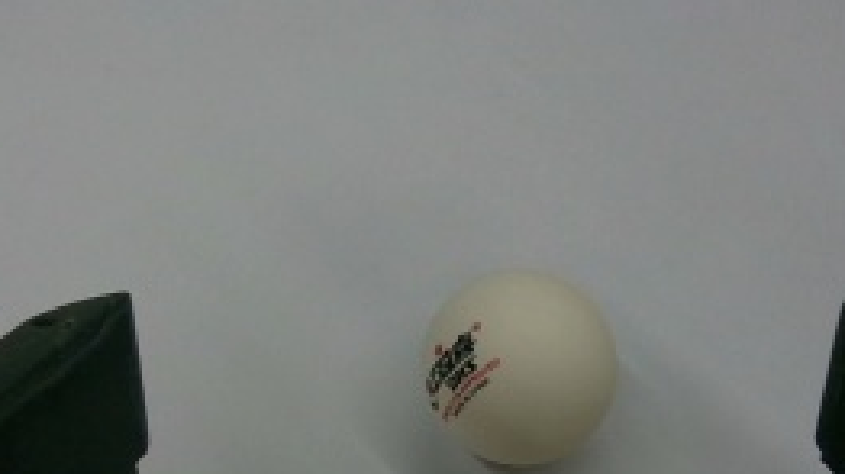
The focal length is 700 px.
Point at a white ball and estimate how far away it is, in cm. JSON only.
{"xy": [520, 356], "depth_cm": 12.7}
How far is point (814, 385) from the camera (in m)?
0.17
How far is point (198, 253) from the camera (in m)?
0.17
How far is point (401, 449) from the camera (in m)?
0.15
